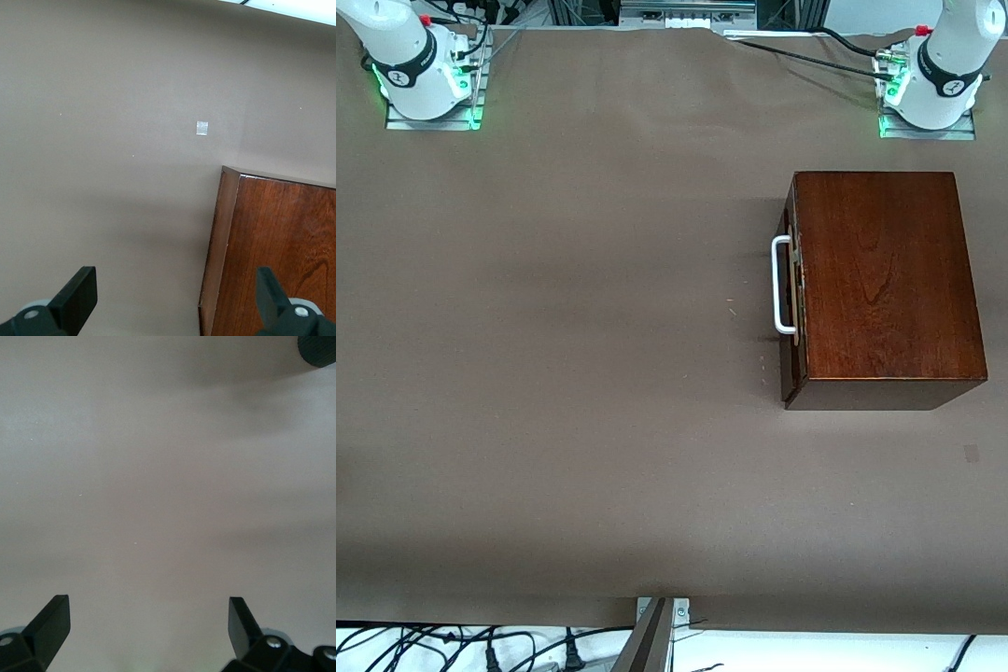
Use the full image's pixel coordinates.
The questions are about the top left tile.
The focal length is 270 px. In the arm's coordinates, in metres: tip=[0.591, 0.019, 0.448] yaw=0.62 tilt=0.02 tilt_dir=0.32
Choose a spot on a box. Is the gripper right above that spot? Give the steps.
Box: pixel (303, 252)
Going straight down, the gripper lands at: (184, 179)
Gap right in the picture ≈ 0.186 m
Gap up in the picture ≈ -0.095 m
Picture right, in the arm's axes = (cos(yaw), sin(yaw)) = (cos(0.62), sin(0.62)) = (0.814, 0.581)
Picture up, in the arm's axes = (-sin(yaw), cos(yaw)) = (-0.581, 0.814)
Move = gap right × picture right + gap up × picture up = 0.186 × (0.814, 0.581) + (-0.095) × (-0.581, 0.814) = (0.207, 0.031) m
Goal = tip + move = (0.591, 0.019) + (0.207, 0.031) = (0.798, 0.050) m
Length of the move = √(0.207² + 0.031²) = 0.209 m
Lined up (within 0.02 m)? 0.209 ≥ 0.02, so no
